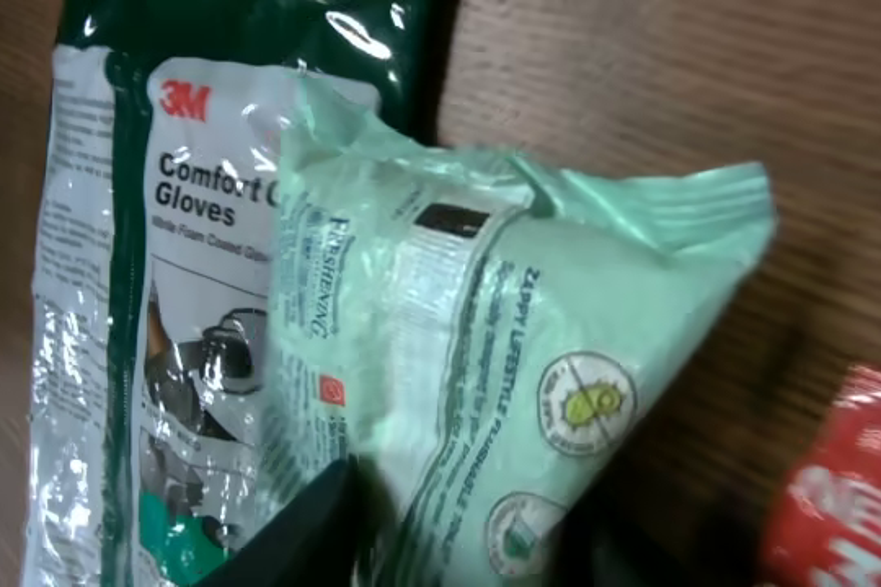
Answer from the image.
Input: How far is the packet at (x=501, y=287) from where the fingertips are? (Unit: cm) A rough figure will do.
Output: 4 cm.
